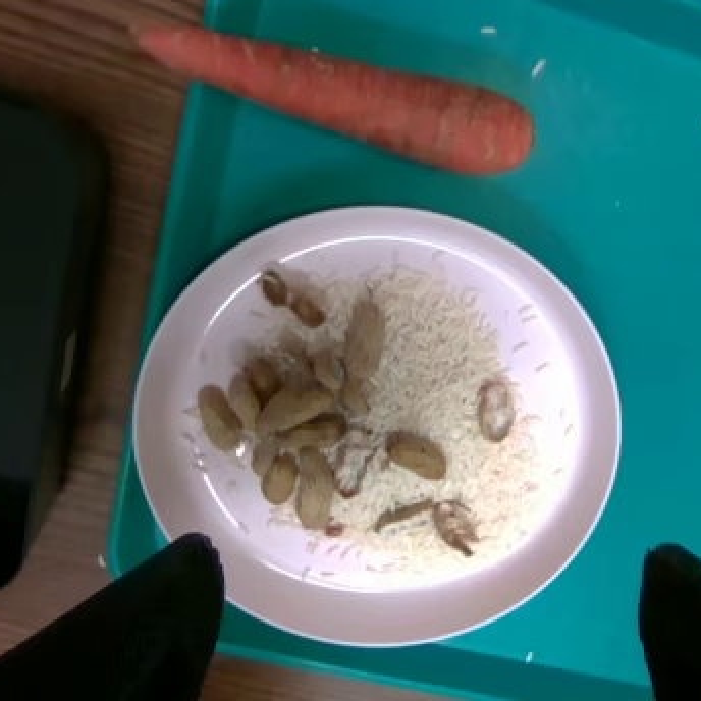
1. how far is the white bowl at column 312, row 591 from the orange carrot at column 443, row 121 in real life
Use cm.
20.3 cm
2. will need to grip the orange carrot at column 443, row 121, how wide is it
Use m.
0.022 m
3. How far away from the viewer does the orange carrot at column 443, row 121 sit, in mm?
212 mm
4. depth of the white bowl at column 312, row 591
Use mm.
287 mm
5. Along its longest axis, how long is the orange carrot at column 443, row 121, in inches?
5.0 in
